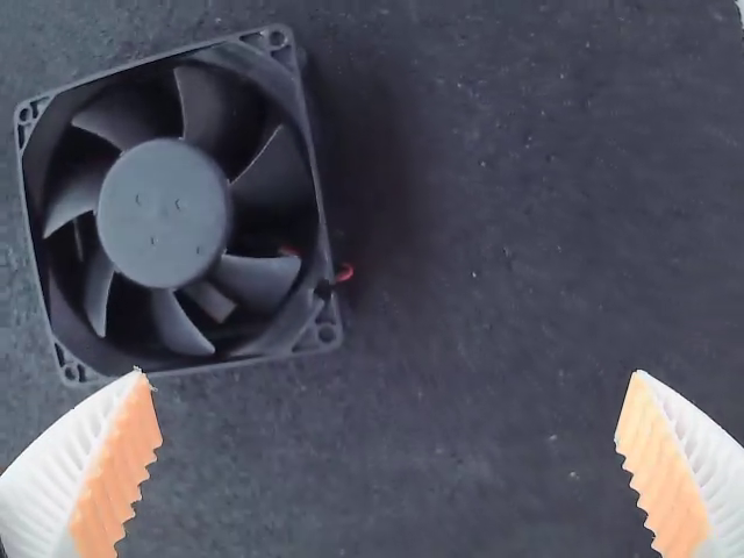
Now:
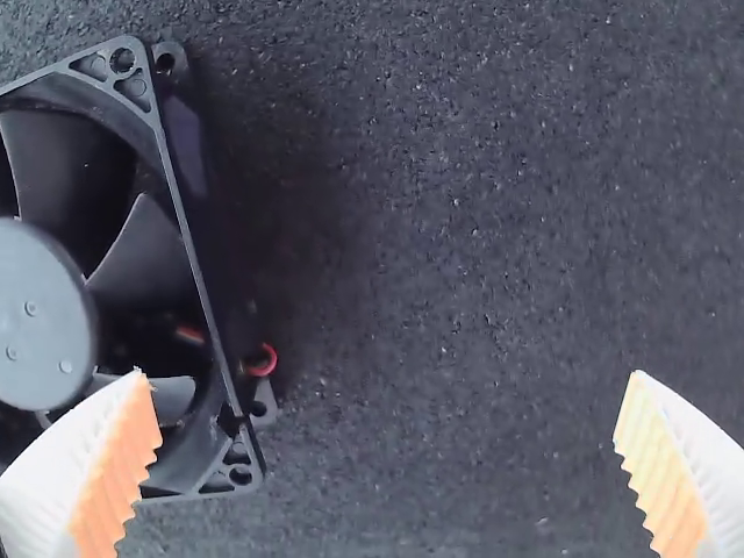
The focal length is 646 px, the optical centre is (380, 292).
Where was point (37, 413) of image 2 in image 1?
[166, 291]
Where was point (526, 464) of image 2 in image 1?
[540, 382]
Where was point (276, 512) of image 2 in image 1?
[336, 416]
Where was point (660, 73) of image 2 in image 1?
[628, 80]
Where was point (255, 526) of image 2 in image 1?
[315, 432]
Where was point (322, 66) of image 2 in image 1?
[397, 69]
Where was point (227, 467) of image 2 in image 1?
[317, 327]
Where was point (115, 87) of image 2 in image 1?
[271, 55]
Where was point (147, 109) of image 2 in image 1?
[292, 70]
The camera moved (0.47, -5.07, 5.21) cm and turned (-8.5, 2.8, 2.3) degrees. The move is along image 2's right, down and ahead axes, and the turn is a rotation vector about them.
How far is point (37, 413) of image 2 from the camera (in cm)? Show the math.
Same point in image 1: (166, 291)
Lens distortion: too large to triangulate
Depth by eye ≈ 12.3 cm
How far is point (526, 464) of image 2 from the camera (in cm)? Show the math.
Same point in image 1: (540, 382)
Lens distortion: too large to triangulate
Depth by eye ≈ 16.5 cm
